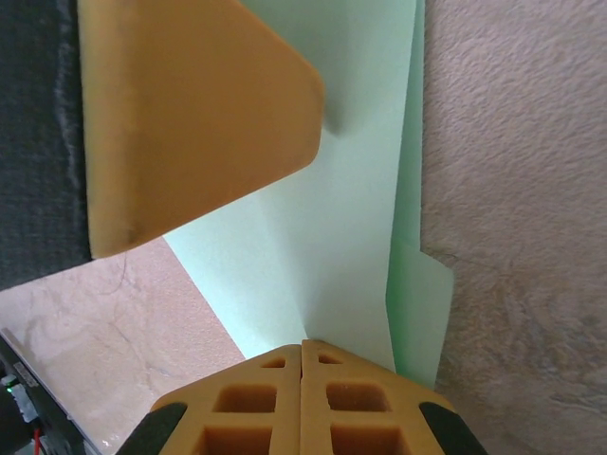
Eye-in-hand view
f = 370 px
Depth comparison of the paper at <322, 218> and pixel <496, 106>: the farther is the paper at <322, 218>.
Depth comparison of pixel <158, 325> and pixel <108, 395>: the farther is pixel <108, 395>.
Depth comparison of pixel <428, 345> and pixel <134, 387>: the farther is pixel <134, 387>.
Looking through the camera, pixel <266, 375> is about 7 cm away.
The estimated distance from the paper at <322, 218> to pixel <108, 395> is 21 cm.
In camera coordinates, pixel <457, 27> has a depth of 6 cm.
